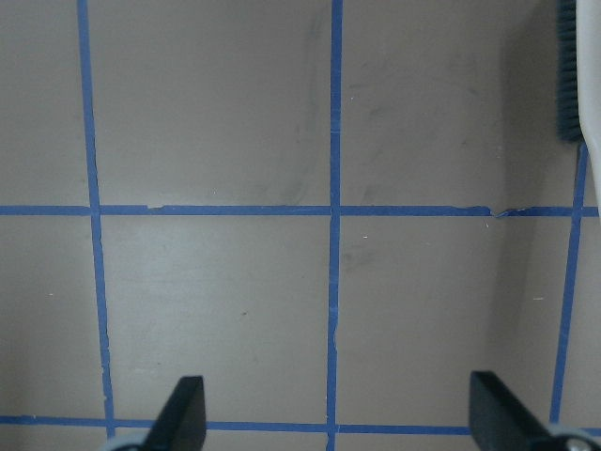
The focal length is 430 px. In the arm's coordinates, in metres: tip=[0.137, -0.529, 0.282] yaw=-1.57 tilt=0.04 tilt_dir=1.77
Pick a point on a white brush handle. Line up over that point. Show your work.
White brush handle: pixel (585, 102)
Spot straight below the gripper: (327, 254)
Gap right in the image ≈ 0.218 m
Gap up in the image ≈ 0.137 m
Image right, in the arm's axes = (cos(yaw), sin(yaw)) = (cos(-1.57), sin(-1.57)) = (0.001, -1.000)
Image up, in the arm's axes = (-sin(yaw), cos(yaw)) = (1.000, 0.001)
Move = gap right × image right + gap up × image up = 0.218 × (0.001, -1.000) + 0.137 × (1.000, 0.001) = (0.137, -0.218) m
Target = tip + move = (0.137, -0.529) + (0.137, -0.218) = (0.274, -0.747) m
Length of the move = √(0.137² + (-0.218)²) = 0.257 m
Lined up to begin with (within 0.02 m)? 0.257 ≥ 0.02, so no
